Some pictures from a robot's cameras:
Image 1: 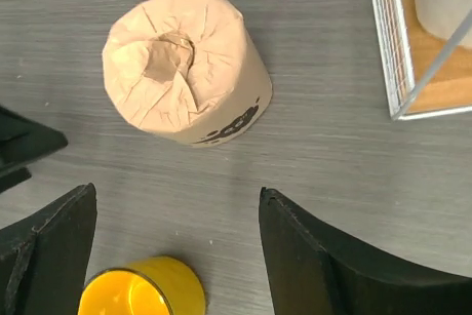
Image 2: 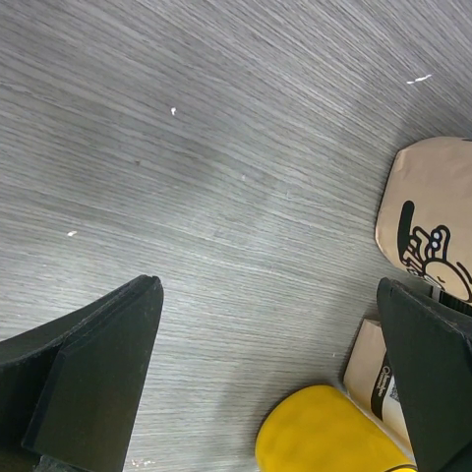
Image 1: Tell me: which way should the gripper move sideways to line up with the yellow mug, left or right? Left.
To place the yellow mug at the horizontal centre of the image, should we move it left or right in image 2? Left.
